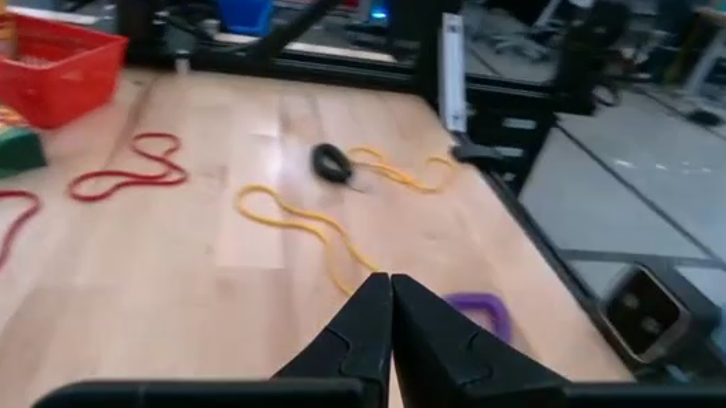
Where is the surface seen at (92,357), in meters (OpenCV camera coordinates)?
(-0.128, 0.073, 0.204)

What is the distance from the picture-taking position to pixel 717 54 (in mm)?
3934

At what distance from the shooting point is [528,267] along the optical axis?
13.06 inches

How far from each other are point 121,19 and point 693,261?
2.447m

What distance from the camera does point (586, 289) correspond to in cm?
32.1

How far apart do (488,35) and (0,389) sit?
4.708 meters

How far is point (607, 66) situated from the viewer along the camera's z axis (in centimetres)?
65.1

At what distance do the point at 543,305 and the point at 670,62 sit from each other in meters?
4.986

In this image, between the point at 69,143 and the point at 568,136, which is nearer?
the point at 69,143

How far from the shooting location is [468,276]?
1.012ft

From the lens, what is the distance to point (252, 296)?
0.840 ft

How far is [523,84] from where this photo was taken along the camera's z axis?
0.683 metres

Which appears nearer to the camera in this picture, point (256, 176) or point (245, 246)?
point (245, 246)

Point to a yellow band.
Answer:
(308, 223)

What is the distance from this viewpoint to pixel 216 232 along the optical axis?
297 mm

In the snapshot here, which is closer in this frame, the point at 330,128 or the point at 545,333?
the point at 545,333

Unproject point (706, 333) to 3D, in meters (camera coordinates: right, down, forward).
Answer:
(0.183, 0.069, 0.238)

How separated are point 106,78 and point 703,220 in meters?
2.927
